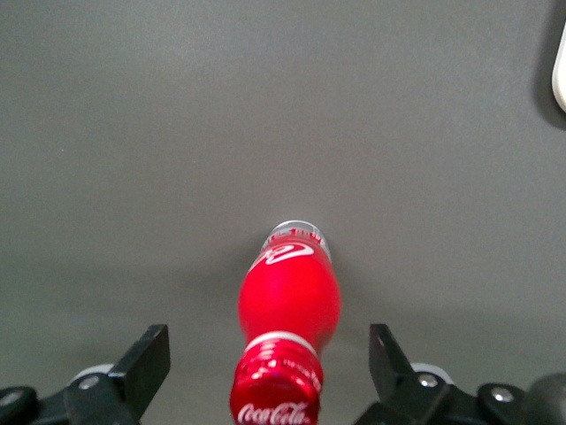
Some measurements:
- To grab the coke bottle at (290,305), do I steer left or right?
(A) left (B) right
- B
